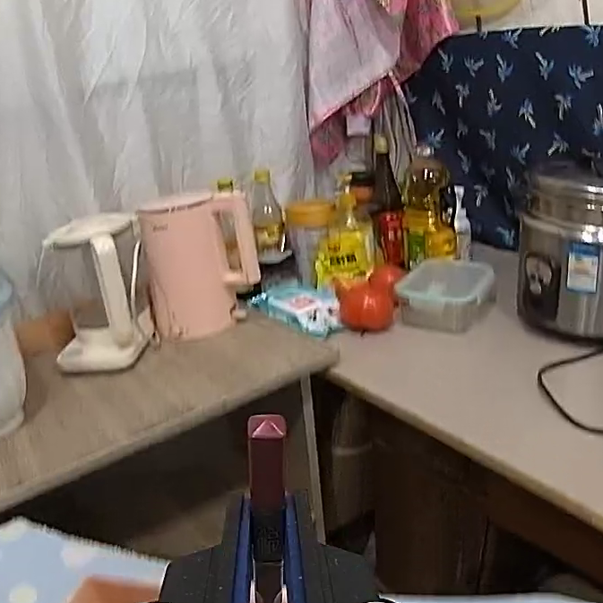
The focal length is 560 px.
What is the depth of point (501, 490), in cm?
73.0
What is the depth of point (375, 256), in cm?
103.5
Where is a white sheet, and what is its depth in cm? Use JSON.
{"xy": [39, 15], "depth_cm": 71.8}
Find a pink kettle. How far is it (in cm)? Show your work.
Position in the image: (193, 282)
Edge pixels: (189, 193), (213, 333)
Size in the image = √((213 − 189)² + (333 − 193)²) = 142 px
Physical size ≈ 23.9 cm
Distance = focal length × physical size / size in the image = 560 × 23.9 / 142 = 94.3 cm
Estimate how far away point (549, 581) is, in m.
0.926
